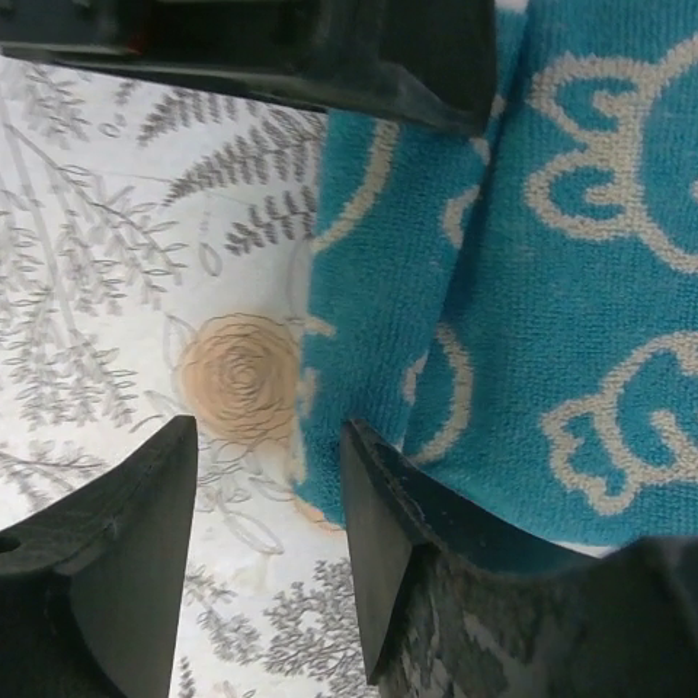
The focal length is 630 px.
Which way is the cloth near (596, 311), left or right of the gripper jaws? Right.
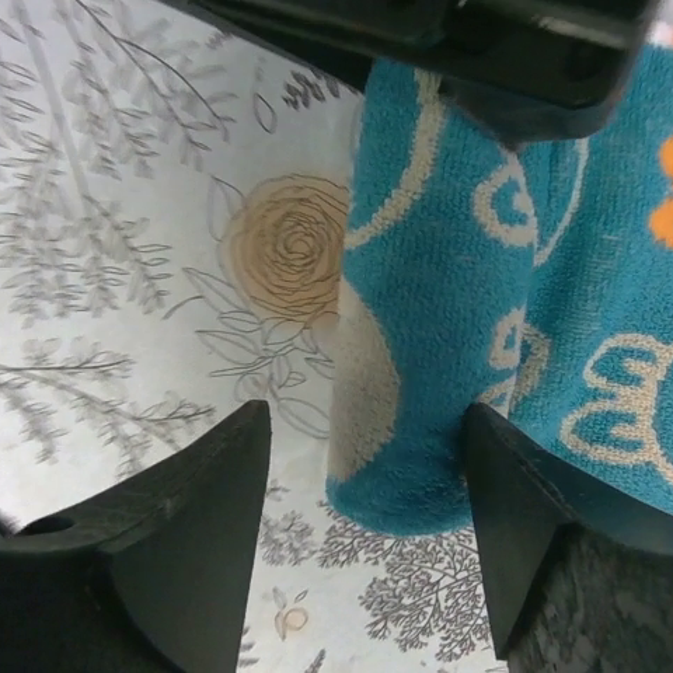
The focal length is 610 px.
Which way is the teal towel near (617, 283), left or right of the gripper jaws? Right.
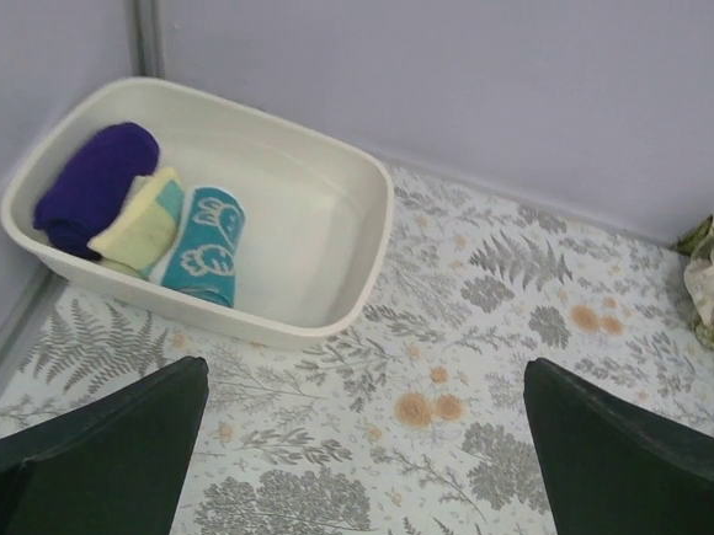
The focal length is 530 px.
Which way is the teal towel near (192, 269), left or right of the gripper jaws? Left.
